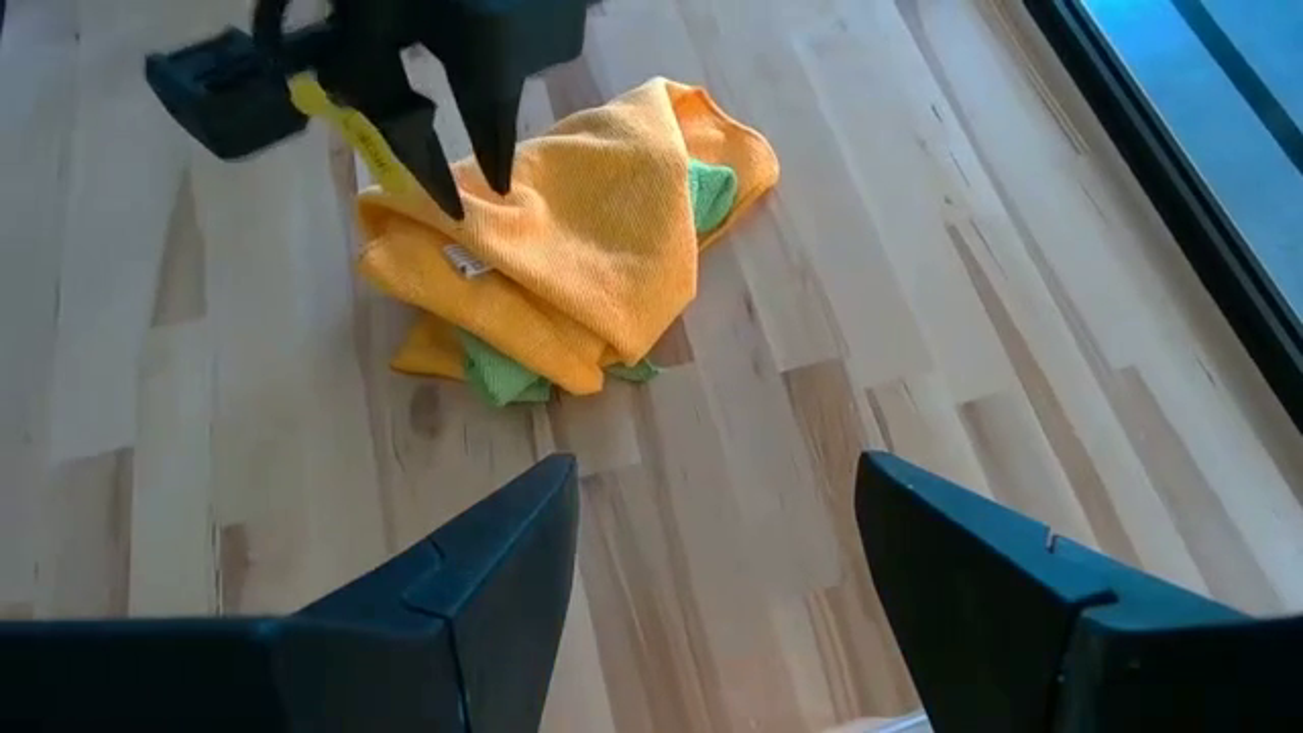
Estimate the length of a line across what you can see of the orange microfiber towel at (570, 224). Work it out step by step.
Actual size ≈ 13.4 cm
Edges: (537, 140), (624, 363)
Apparent size = √((624 − 537)² + (363 − 140)²) = 239 px
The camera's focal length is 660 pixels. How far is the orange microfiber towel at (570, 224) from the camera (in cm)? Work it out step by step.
Distance from the camera = focal length × actual size ÷ apparent size = 660 × 13.4 ÷ 239 = 37.0 cm
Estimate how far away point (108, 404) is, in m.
0.363
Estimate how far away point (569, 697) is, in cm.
31.5
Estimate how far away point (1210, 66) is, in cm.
167.3
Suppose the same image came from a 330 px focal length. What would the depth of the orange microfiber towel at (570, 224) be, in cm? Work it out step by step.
Distance from the camera = focal length × actual size ÷ apparent size = 330 × 13.4 ÷ 239 = 18.5 cm
